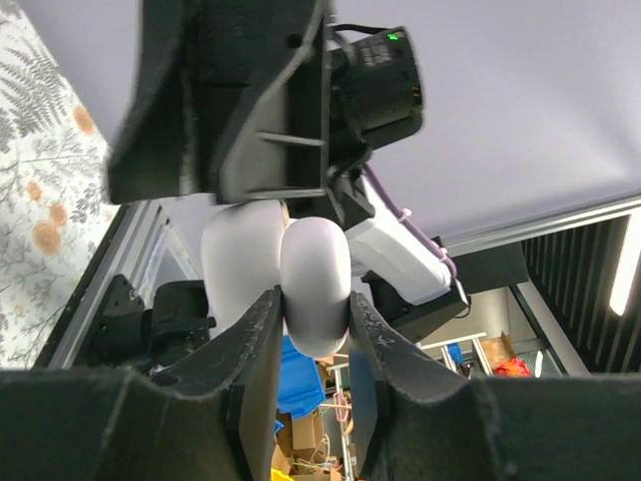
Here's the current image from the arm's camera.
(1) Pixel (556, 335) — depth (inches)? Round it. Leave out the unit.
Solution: 162
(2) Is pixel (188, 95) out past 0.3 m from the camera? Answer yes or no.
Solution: no
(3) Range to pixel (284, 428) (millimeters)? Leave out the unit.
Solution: 3227
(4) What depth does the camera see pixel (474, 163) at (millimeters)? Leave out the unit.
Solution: 774
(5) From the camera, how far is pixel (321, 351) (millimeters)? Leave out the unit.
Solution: 140
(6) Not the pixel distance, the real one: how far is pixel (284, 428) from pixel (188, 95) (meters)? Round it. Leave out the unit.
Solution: 3.39
